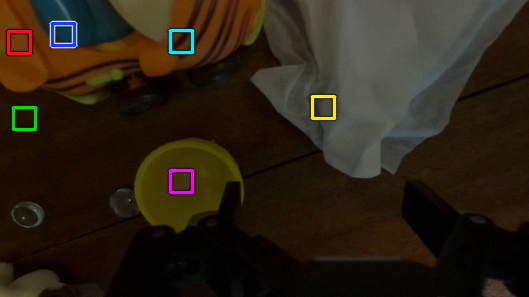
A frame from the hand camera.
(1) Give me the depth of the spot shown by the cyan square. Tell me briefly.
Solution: Roughly 0.124 m from the viewpoint.
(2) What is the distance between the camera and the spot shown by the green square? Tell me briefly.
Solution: Maybe 0.189 m.
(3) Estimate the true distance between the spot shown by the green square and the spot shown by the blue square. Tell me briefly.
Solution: approx 0.103 m
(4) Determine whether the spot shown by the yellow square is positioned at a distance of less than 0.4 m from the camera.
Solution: Yes.
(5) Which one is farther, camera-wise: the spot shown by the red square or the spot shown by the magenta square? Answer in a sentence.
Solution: The spot shown by the magenta square is the farther one.
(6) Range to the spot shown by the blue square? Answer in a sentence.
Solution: It's 0.119 m away.
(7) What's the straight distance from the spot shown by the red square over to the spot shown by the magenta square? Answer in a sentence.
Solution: My estimate is 0.114 m.
